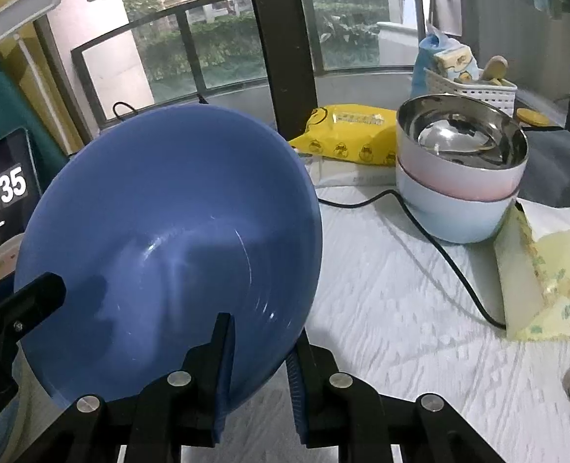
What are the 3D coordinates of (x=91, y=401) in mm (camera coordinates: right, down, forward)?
(-50, 45, 58)

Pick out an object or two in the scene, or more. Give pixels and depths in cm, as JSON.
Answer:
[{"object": "table", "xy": [434, 314], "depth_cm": 20.2}, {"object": "yellow wipes pack", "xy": [351, 135], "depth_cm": 32.0}]

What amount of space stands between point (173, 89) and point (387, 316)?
2022mm

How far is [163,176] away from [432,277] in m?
0.216

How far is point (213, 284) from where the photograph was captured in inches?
6.72

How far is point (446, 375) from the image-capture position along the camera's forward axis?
164mm

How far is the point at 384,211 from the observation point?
29.9 centimetres

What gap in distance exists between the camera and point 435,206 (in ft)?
0.693

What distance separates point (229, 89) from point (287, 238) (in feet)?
6.308

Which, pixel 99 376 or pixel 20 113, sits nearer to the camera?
pixel 99 376

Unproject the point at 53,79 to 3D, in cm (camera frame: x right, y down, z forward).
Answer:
(-34.0, -23.5, 31.2)

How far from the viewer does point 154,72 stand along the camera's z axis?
166.6 cm

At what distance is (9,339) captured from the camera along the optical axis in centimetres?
7.7

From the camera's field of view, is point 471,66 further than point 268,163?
Yes

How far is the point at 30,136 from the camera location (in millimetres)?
339

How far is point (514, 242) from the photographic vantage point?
17.8 cm

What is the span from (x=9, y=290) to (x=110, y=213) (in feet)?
0.273

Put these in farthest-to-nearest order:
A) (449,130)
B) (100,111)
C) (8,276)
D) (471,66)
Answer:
(100,111), (471,66), (449,130), (8,276)
